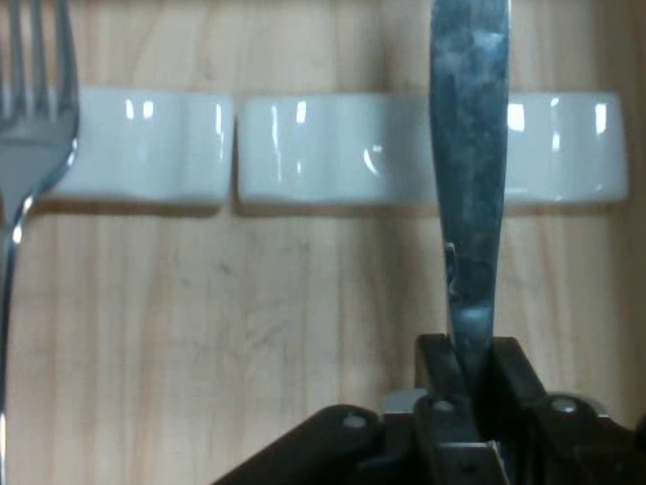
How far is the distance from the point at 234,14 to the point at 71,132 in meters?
0.061

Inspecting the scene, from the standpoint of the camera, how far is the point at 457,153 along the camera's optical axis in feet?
0.567

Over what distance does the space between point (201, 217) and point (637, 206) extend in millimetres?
128

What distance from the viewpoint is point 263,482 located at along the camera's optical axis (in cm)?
11.7

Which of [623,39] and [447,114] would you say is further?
[623,39]

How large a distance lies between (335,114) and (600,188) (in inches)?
3.17

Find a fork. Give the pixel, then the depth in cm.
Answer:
(25, 113), 23.9 cm

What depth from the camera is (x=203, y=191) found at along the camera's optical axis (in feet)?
0.779

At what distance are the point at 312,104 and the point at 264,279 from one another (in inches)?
2.10

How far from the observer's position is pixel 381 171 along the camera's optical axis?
0.780 feet

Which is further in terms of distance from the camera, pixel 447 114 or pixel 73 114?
pixel 73 114

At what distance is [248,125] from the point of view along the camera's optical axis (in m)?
0.240

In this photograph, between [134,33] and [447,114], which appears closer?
[447,114]

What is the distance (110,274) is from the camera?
238 millimetres

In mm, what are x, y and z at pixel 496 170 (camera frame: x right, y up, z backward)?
(37, 15, -173)

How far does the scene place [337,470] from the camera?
12.6 centimetres

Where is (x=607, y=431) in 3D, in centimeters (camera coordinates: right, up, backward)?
(4.5, -3.0, -13.2)

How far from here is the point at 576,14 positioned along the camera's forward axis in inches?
9.94
